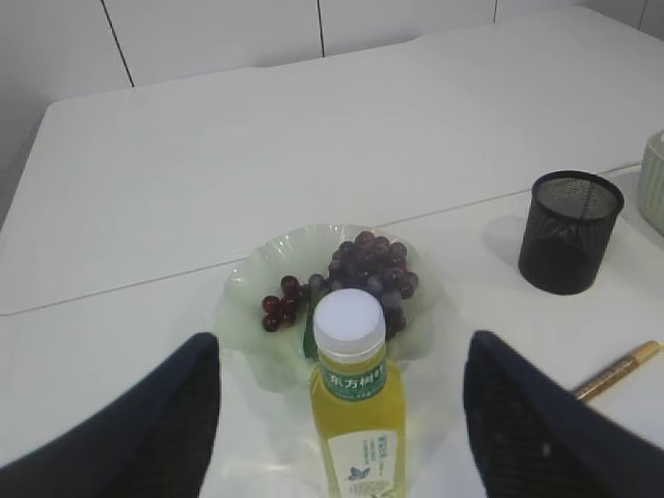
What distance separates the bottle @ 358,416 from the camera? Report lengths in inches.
Depth: 12.2 inches.
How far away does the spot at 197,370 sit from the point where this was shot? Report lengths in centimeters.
That's 10.1 centimeters.
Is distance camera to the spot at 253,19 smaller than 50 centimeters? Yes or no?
no
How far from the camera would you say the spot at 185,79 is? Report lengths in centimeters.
Close to 103.7 centimeters.
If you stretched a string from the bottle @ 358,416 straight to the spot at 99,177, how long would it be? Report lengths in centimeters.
Roughly 63.8 centimeters in a straight line.
